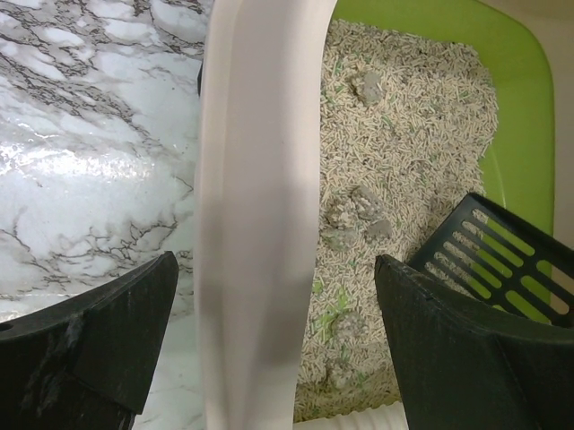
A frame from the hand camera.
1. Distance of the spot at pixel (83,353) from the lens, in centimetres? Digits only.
8.1
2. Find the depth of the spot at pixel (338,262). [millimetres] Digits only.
289
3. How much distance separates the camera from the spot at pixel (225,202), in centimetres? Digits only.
17.4
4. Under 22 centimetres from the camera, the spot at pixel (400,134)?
No.
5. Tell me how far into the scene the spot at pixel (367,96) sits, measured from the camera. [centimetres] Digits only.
28.2
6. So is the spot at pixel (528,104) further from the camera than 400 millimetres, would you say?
No.
